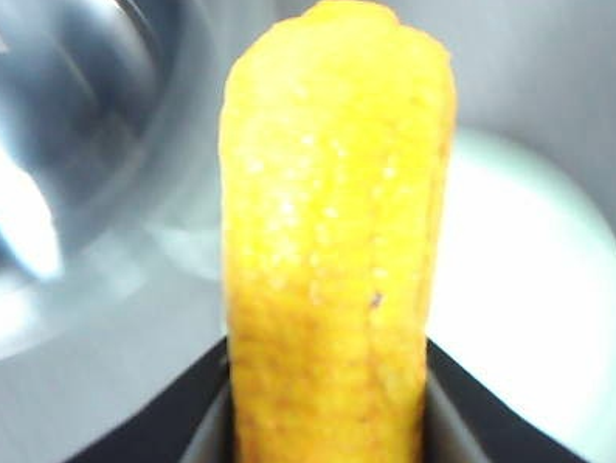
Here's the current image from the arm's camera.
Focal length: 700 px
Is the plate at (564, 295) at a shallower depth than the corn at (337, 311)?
nope
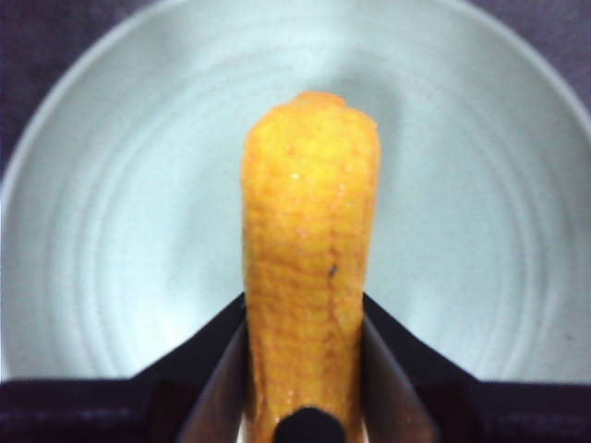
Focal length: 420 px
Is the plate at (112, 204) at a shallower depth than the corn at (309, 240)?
nope
